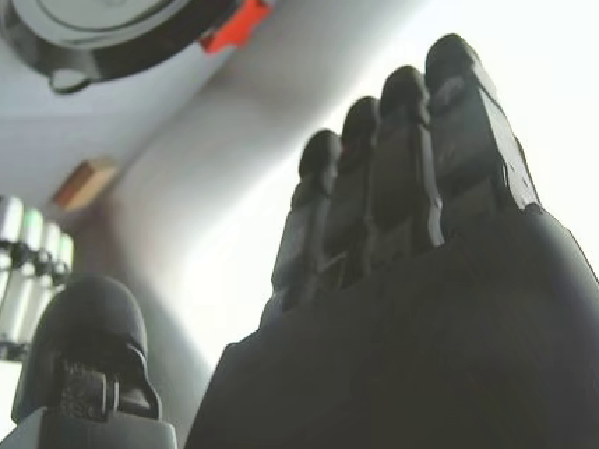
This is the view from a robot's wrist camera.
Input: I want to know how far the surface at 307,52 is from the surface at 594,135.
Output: Approx. 26.9 cm
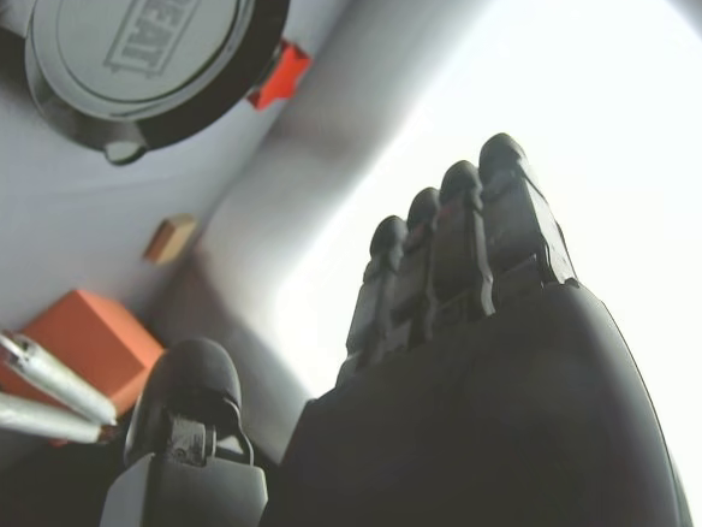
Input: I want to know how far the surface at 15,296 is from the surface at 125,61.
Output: Approx. 22.9 cm
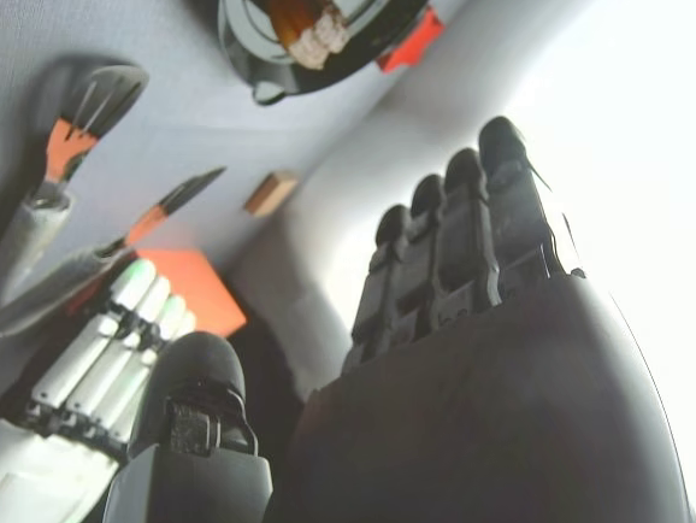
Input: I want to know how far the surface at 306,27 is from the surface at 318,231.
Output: Approx. 34.5 cm
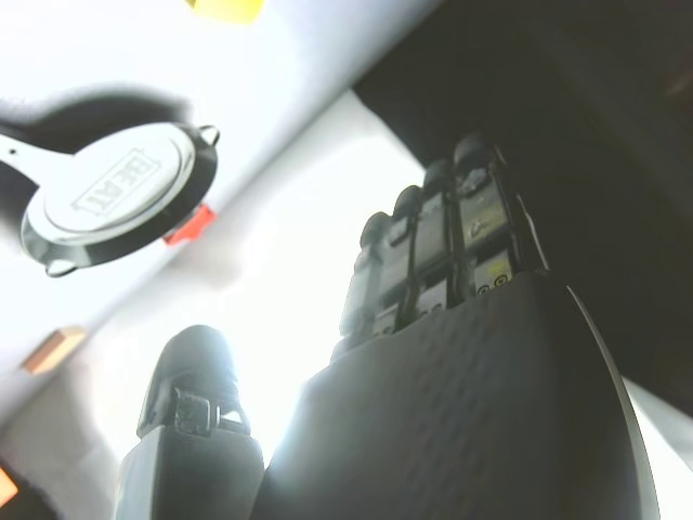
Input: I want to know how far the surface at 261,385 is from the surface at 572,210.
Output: Approx. 54.8 cm
